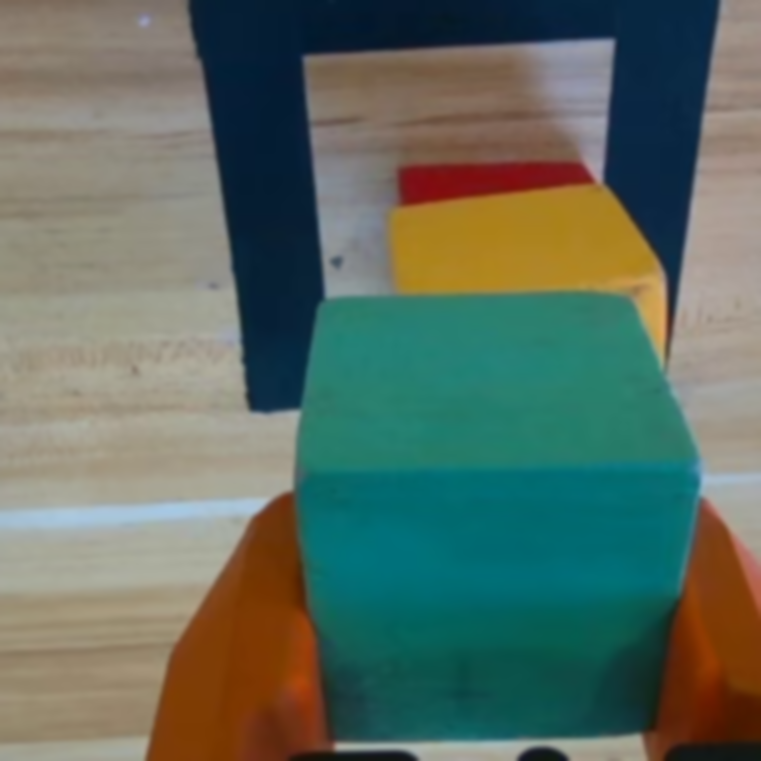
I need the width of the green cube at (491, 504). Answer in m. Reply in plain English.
It measures about 0.040 metres.
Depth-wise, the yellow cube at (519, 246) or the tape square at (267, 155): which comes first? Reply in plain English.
I'd say the yellow cube.
